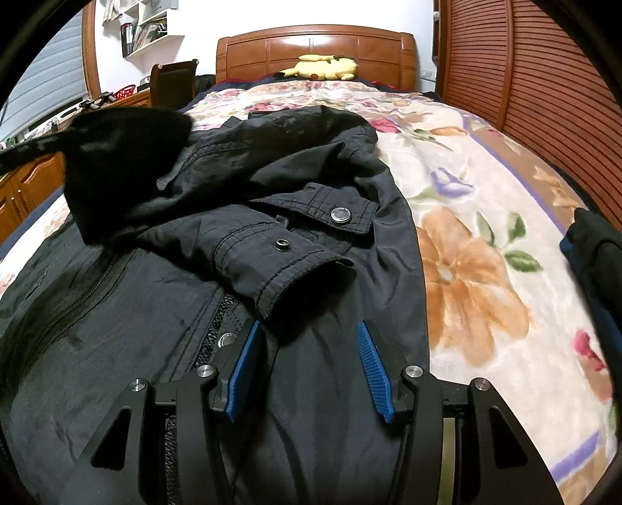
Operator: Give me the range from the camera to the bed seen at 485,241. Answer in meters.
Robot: roughly 0.186 m
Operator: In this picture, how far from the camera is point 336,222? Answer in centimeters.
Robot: roughly 16.7 cm
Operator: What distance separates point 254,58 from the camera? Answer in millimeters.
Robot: roughly 1283 mm
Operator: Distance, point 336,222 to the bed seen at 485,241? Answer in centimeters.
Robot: roughly 14.9 cm
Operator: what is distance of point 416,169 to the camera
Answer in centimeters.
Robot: roughly 27.6 cm
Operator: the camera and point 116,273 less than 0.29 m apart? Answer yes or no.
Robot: yes
